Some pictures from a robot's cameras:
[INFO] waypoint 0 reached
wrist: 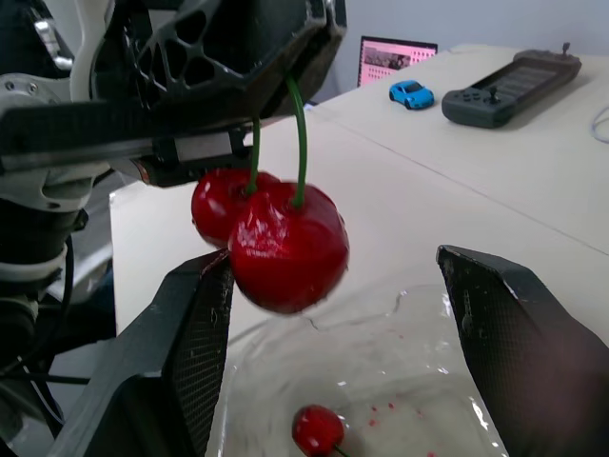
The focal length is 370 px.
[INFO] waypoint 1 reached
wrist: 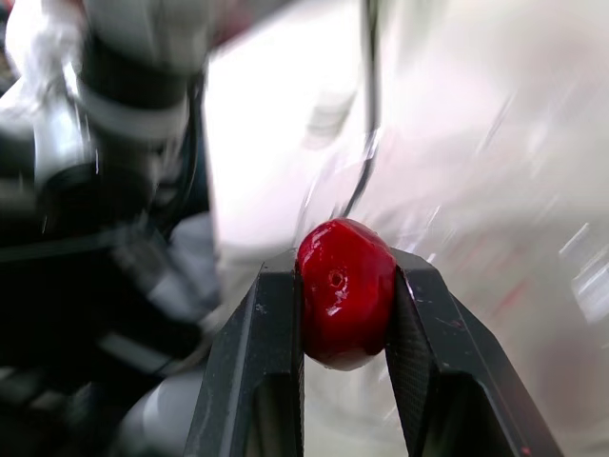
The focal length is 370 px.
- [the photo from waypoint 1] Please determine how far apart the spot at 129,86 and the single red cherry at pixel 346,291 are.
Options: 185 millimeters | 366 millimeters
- 185 millimeters
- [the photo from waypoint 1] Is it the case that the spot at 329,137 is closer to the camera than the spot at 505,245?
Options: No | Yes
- No
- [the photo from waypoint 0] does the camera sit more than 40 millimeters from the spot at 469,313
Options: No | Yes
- Yes
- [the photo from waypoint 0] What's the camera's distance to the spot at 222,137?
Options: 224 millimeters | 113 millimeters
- 113 millimeters
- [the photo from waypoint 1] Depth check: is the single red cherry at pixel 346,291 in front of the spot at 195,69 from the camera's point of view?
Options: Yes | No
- Yes
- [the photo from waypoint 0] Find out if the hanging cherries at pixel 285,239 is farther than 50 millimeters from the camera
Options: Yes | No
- Yes
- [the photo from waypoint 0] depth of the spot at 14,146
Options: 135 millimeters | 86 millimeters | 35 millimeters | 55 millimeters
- 86 millimeters
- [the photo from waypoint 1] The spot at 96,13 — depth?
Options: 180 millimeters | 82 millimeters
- 180 millimeters
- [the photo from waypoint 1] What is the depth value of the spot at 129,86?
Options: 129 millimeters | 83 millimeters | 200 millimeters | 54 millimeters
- 200 millimeters
